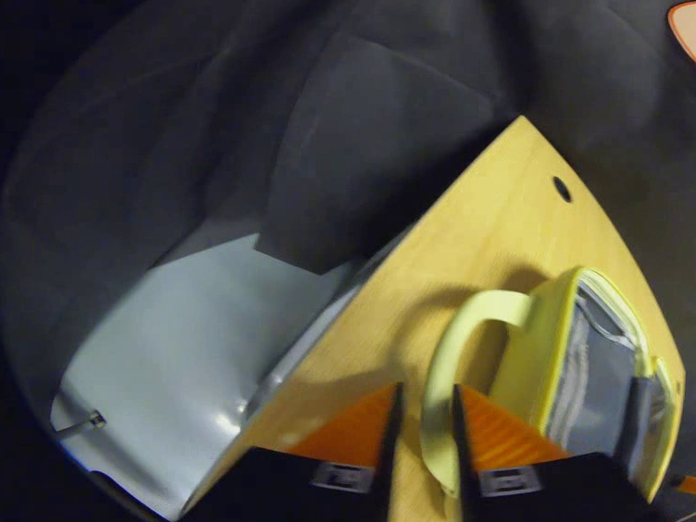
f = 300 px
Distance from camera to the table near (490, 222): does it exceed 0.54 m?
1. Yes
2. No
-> 2
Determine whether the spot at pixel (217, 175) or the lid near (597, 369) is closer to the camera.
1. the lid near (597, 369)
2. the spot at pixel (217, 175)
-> 1
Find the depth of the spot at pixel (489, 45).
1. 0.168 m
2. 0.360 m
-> 2
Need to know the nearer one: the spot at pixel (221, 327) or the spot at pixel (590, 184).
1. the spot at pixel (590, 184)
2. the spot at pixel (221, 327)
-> 1
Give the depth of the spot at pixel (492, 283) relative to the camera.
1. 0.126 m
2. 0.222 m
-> 2
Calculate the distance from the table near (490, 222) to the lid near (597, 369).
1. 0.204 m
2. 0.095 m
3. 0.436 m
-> 1
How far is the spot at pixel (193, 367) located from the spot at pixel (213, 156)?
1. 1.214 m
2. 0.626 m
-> 2
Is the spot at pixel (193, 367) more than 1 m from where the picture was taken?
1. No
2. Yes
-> 1
